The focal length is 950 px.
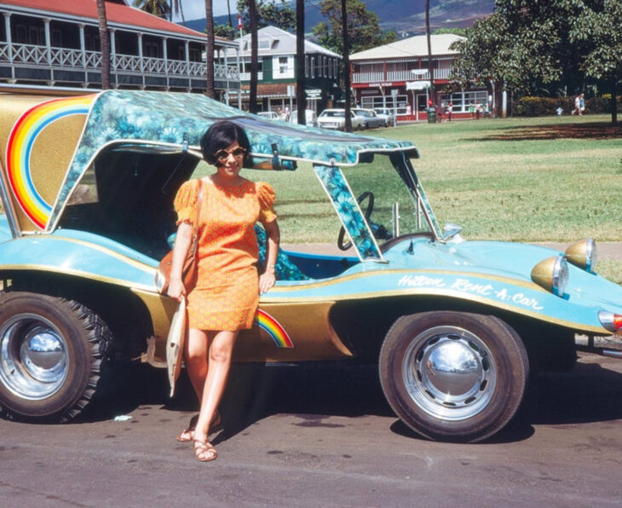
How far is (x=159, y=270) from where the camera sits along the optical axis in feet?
17.5

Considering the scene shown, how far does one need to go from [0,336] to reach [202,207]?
156 centimetres

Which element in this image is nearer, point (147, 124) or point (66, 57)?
point (147, 124)

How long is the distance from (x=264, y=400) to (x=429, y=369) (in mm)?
1415

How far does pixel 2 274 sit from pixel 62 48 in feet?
137

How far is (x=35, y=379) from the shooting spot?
18.7ft

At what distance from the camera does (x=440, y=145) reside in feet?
118

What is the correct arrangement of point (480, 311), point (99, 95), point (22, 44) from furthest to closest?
point (22, 44) > point (99, 95) > point (480, 311)

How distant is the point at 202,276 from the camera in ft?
16.9

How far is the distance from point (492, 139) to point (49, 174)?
33.3 m

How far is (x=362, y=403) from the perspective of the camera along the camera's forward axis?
5922 mm

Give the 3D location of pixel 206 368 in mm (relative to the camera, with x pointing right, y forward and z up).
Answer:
(-571, 5180, -627)

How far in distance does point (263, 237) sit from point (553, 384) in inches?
85.0

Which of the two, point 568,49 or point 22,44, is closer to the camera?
point 568,49

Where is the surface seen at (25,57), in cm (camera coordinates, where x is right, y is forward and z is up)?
(-1240, 4109, 852)

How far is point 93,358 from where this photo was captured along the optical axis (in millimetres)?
5500

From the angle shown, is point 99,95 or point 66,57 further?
point 66,57

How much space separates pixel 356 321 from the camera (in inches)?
212

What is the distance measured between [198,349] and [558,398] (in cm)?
236

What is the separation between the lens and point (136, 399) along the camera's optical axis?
243 inches

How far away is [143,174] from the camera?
6.54 metres

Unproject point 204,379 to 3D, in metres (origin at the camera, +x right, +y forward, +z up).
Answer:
(-0.59, 5.21, -0.69)

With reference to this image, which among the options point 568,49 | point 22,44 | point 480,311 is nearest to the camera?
point 480,311
